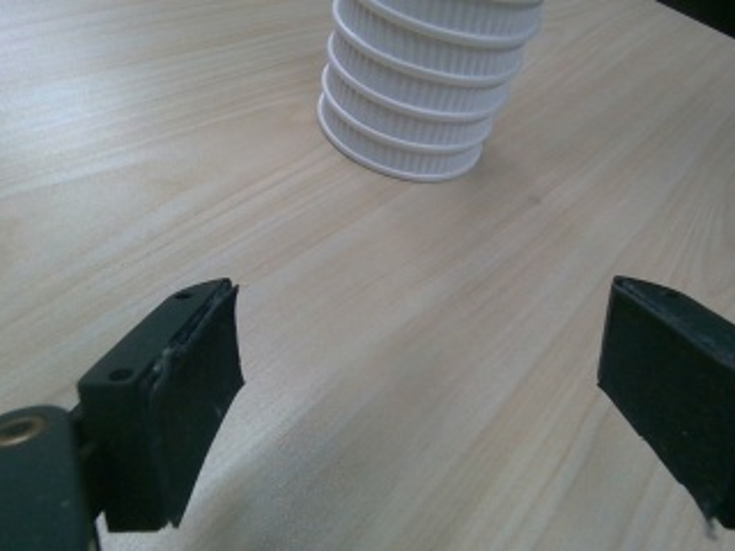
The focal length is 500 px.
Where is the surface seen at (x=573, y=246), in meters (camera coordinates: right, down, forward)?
(0.086, -0.012, 0.209)

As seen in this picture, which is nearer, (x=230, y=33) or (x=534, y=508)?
(x=534, y=508)

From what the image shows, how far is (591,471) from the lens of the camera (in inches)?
5.71

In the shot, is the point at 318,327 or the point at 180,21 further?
the point at 180,21

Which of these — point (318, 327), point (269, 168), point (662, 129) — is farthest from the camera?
point (662, 129)

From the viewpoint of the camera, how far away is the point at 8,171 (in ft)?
0.557

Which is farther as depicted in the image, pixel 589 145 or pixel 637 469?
pixel 589 145

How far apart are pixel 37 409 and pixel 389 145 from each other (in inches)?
6.36

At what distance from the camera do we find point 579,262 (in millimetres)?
203

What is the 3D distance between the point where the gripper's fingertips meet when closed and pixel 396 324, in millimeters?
51

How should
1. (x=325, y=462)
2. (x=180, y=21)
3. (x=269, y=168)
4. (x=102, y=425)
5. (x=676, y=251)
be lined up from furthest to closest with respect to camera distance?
(x=180, y=21), (x=676, y=251), (x=269, y=168), (x=325, y=462), (x=102, y=425)

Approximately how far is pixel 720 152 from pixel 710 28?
25.0cm

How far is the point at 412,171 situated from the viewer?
0.685 ft

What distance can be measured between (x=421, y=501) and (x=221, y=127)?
16.4cm

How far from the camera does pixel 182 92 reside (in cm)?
21.9

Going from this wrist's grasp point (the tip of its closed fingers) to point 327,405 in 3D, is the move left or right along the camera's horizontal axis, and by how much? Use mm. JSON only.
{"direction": "left", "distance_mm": 22}

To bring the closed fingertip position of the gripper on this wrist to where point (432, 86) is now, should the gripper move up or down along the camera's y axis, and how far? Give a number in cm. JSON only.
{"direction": "up", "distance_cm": 7.6}

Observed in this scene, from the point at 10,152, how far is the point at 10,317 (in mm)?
72

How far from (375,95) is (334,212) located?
1.83 inches

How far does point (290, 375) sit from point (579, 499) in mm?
89

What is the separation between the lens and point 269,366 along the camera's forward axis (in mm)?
145

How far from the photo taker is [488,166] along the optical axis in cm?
23.3

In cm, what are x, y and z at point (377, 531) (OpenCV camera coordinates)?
(0.3, 6.3, 12.3)

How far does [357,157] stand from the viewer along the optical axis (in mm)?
210

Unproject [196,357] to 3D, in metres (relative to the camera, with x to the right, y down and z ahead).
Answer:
(-0.026, 0.013, 0.077)

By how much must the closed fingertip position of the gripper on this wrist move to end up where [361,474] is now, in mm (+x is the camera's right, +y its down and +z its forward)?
(-12, 45, 18)

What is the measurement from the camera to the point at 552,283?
192 millimetres
